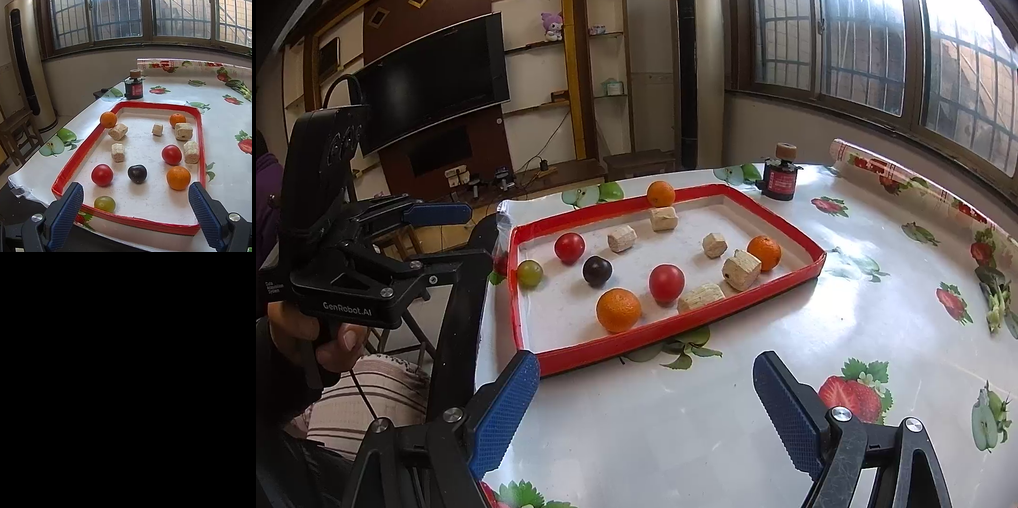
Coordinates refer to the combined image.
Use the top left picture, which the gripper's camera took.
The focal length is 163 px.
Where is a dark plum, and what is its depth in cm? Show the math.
Location: (137, 173)
Edges: (136, 164), (140, 184)
Apparent span = √((140 - 136)² + (184 - 164)²) = 20 px
True span ≈ 2.9 cm
Depth = focal length × true span / apparent span = 163 × 2.9 / 20 = 23.6 cm
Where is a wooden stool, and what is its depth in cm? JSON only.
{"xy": [14, 122], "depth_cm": 118.0}
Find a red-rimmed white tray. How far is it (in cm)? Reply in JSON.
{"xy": [200, 138], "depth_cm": 28.6}
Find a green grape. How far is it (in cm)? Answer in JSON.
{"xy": [104, 204], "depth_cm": 19.2}
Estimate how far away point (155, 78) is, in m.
0.697
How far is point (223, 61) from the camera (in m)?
1.190
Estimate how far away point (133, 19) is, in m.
1.381
